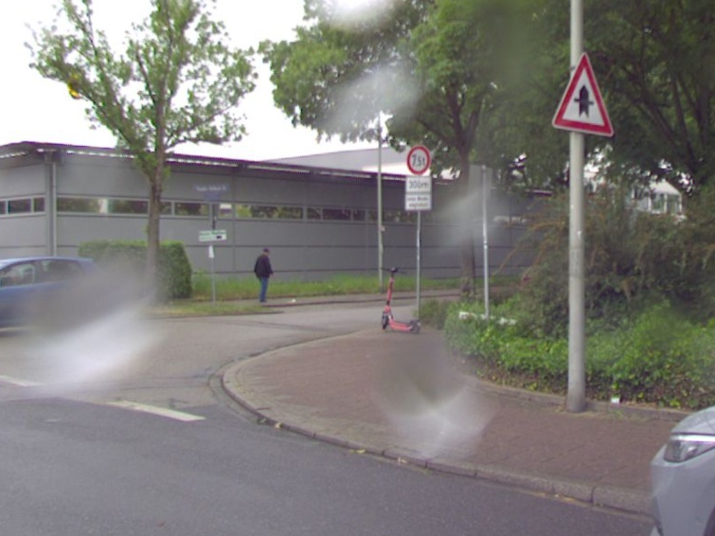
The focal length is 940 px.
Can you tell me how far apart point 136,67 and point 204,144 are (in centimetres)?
273

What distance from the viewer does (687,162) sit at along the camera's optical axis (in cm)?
1399

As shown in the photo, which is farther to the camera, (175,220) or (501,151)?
(175,220)

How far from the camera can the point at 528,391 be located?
9689 mm

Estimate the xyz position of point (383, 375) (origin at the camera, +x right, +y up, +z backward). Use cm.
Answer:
(33, -131, -1193)

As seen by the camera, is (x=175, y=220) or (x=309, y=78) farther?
(x=175, y=220)

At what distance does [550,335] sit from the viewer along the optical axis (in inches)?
427

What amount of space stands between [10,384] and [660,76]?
988 cm

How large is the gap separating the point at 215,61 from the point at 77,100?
13.9 ft

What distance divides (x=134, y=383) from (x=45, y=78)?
1414 cm

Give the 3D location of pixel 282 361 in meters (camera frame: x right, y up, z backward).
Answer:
(-1.09, -1.35, -14.28)

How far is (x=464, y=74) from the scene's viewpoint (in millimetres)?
13617

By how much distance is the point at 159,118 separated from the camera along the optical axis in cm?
2477

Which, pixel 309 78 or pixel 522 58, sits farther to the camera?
pixel 309 78

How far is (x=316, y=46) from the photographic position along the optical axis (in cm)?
1872

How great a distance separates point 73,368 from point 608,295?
7434 mm

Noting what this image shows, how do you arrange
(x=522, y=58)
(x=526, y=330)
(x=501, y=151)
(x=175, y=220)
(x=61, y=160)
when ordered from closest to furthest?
(x=526, y=330), (x=522, y=58), (x=501, y=151), (x=61, y=160), (x=175, y=220)

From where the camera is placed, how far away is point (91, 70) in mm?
23998

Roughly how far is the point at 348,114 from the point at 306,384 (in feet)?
30.1

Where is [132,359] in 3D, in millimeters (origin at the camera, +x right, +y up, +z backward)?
(-3346, -1324, -14481)

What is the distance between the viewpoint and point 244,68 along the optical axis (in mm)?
26445

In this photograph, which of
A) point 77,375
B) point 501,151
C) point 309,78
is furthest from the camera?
point 501,151

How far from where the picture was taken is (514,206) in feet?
167
